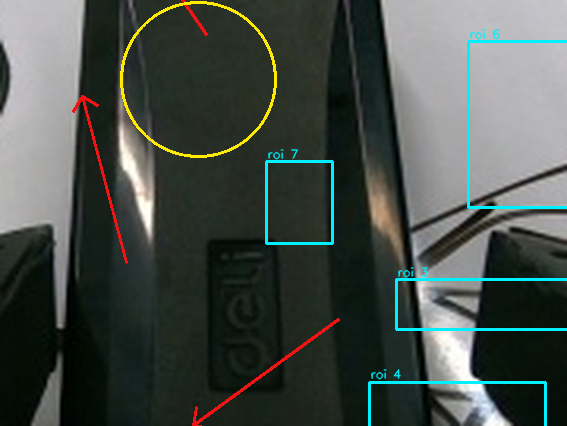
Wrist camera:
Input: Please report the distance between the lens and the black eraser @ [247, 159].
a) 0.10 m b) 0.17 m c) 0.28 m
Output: a)
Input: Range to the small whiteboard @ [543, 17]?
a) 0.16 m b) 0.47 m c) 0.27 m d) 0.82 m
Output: a)
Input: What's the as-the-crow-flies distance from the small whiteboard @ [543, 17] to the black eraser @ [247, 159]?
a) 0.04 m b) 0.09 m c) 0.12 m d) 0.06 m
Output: b)
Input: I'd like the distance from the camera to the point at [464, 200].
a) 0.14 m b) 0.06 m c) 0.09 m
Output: a)
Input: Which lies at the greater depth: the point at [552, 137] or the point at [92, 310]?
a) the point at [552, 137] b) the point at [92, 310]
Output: a)
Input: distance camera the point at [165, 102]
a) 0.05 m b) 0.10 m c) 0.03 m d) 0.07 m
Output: b)
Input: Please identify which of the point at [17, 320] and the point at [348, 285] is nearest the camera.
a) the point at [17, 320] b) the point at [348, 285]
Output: a)
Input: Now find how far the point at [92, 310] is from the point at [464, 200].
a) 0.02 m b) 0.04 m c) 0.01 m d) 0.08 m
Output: d)
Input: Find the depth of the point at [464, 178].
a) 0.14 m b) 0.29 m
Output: a)
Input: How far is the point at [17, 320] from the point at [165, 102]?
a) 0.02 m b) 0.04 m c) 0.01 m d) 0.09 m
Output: b)
